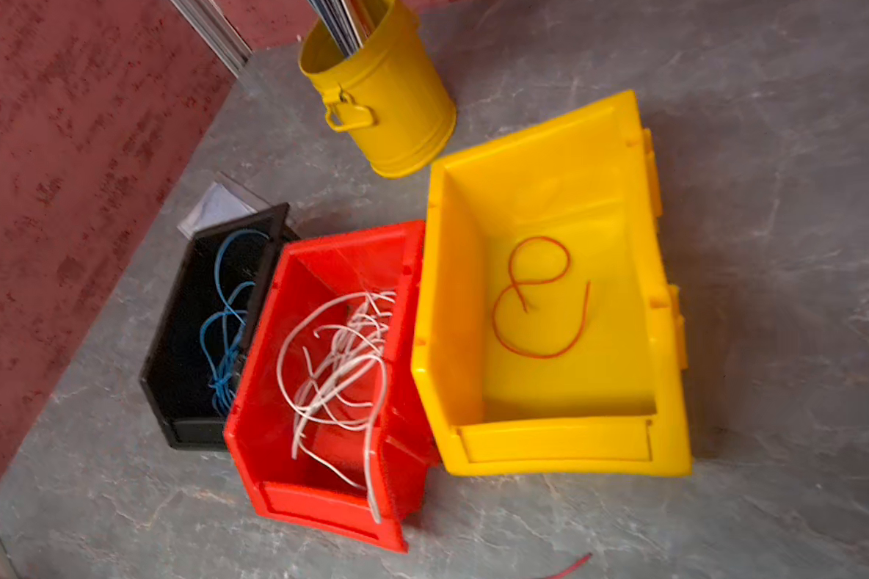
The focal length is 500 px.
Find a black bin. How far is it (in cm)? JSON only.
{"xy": [173, 371], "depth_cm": 42.8}
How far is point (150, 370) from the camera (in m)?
0.410
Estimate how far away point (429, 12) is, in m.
0.550
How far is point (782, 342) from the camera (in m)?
0.249
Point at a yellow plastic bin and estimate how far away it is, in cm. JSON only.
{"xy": [486, 215], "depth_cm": 34.7}
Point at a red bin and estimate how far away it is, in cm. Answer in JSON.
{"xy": [329, 267], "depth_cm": 37.3}
